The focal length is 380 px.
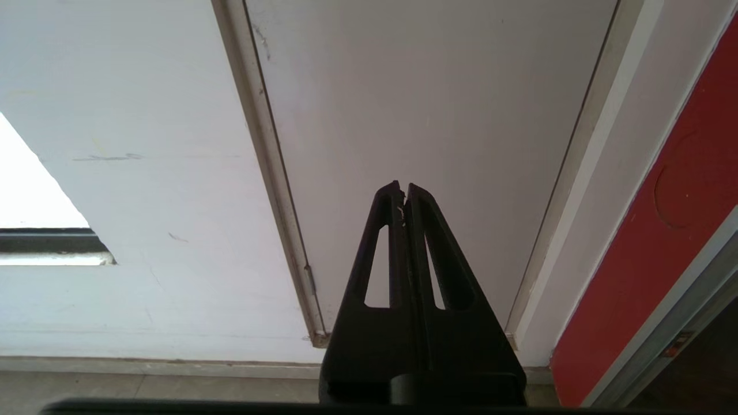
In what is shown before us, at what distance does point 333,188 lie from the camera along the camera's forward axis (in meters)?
1.024

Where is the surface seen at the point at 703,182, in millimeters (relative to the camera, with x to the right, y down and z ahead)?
(660, -60, 741)

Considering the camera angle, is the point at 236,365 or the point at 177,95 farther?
the point at 236,365

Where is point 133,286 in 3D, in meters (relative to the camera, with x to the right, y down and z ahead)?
(-0.852, 0.266, 1.328)

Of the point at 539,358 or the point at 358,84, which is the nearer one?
the point at 358,84

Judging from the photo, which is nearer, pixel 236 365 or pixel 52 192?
pixel 52 192

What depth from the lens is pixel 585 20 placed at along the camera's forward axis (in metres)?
0.719

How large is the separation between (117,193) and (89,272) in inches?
17.97

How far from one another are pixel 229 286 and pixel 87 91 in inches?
27.50

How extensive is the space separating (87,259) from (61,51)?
76.6cm

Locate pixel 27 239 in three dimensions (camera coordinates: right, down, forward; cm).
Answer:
(-123.6, 9.7, 133.0)

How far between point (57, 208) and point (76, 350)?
2.722 feet

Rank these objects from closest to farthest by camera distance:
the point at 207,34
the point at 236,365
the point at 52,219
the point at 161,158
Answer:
the point at 207,34 < the point at 161,158 < the point at 52,219 < the point at 236,365

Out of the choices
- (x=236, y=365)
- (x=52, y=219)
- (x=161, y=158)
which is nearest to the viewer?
(x=161, y=158)

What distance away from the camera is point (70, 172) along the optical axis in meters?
1.020

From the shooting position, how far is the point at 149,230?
1134 millimetres

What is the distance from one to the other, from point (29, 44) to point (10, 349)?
1578 mm

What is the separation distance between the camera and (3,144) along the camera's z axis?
105.6 cm

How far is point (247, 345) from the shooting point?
153.9cm

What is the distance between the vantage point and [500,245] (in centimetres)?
115.6

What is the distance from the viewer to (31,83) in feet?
2.821

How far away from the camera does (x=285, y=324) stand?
1.414 metres

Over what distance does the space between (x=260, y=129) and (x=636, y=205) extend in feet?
3.175
